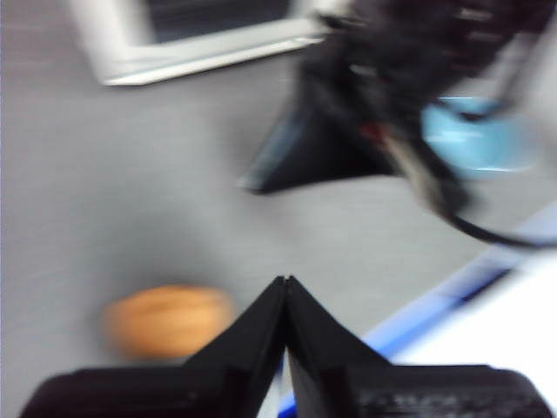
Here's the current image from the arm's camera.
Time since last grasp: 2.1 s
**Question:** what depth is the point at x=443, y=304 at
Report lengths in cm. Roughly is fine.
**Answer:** 43

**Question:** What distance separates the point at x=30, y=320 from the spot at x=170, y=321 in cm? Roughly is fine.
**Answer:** 14

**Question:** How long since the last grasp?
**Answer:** 2.1 s

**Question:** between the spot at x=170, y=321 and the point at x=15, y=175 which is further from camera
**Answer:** point at x=15, y=175

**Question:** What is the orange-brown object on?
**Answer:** The orange-brown object is on a grey surface.

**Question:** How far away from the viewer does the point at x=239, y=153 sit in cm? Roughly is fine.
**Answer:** 49

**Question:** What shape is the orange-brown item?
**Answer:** Roughly oval

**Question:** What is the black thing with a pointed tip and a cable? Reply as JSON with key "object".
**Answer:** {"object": "robot arm"}

